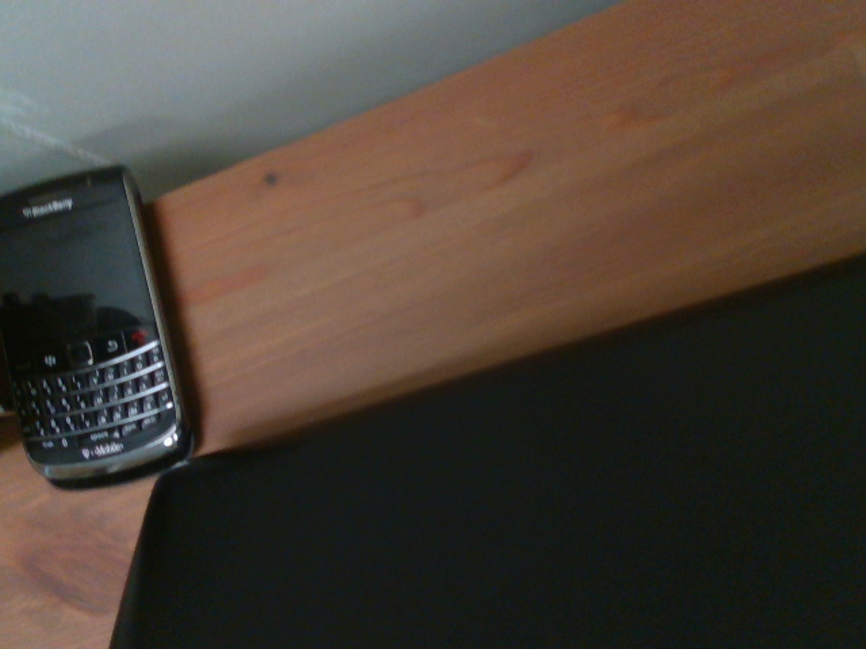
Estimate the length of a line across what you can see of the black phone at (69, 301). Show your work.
True span ~ 10.4 cm
Endpoints: (43, 183), (110, 477)
Span in pixels = sqrt((110 - 43)**2 + (477 - 183)**2) = 302 px
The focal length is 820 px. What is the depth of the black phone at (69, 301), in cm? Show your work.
Depth = focal length * true span / span in pixels = 820 * 10.4 / 302 = 28.2 cm
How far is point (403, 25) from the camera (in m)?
0.287
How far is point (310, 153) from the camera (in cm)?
28.9
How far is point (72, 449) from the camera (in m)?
0.282
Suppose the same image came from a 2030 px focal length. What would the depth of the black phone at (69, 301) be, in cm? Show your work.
Depth = focal length * true span / span in pixels = 2030 * 10.4 / 302 = 69.9 cm
